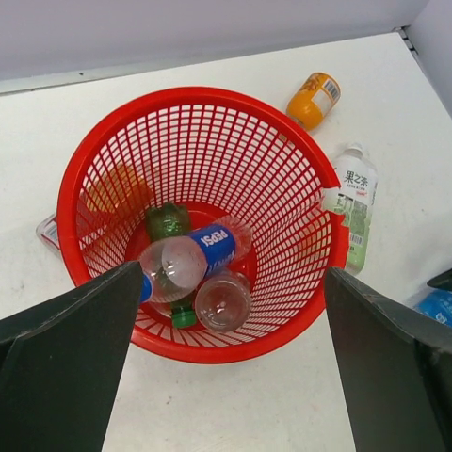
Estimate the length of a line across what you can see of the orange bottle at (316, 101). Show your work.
Physical span: about 6.1 cm
Edge pixels: (299, 88), (329, 111)
Span in the image = sqrt((329 - 299)^2 + (111 - 88)^2) = 38 px
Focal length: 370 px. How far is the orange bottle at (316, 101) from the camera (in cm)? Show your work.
Distance = focal length * physical span / span in the image = 370 * 6.1 / 38 = 59.4 cm
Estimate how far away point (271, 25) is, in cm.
66.1
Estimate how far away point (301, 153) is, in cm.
37.2
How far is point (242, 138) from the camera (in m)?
0.416
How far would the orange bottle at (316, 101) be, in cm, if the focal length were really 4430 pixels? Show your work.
Distance = focal length * physical span / span in the image = 4430 * 6.1 / 38 = 711.1 cm
